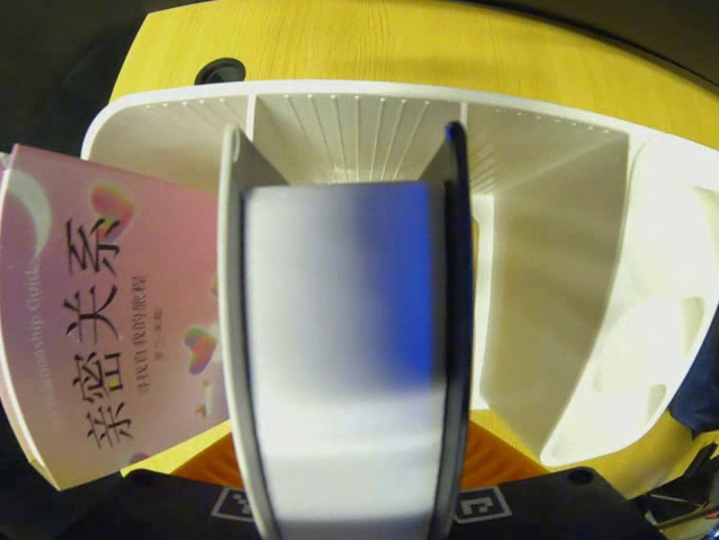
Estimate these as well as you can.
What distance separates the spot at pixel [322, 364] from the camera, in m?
0.066 m
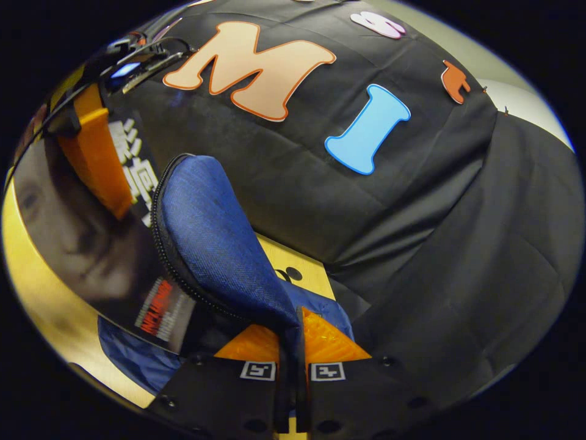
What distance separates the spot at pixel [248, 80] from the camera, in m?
0.314 m
